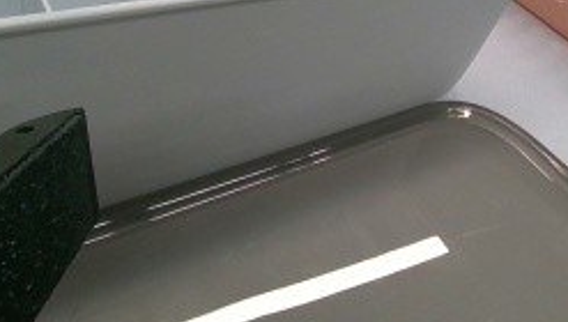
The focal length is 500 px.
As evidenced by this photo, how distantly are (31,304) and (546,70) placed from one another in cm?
27.9

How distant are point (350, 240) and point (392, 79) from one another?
0.06 m

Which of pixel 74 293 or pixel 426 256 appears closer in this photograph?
pixel 74 293

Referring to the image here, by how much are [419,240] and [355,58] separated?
0.07 m

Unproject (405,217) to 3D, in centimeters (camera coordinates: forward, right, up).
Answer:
(17.8, 4.3, -2.0)

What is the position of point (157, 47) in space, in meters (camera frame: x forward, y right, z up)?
(0.117, -0.030, 0.027)

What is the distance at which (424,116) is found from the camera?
216 millimetres

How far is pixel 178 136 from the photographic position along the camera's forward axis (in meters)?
0.15

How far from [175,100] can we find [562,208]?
0.511ft

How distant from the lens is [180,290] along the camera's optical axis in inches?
5.69

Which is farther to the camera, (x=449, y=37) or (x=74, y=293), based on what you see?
(x=449, y=37)

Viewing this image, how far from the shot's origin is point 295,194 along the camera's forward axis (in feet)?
0.57

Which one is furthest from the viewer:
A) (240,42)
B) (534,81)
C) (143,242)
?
(534,81)

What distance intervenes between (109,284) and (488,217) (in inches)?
5.22

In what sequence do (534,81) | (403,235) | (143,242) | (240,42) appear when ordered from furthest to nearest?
1. (534,81)
2. (403,235)
3. (143,242)
4. (240,42)

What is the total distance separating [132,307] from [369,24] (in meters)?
0.11

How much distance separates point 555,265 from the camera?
0.581ft

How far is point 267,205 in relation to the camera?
169 millimetres

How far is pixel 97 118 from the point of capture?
0.413 feet

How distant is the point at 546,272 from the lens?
0.17 meters

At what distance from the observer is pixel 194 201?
165 millimetres

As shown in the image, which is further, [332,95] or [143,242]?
[332,95]

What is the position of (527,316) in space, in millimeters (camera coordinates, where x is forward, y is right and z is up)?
(161, 77, -49)
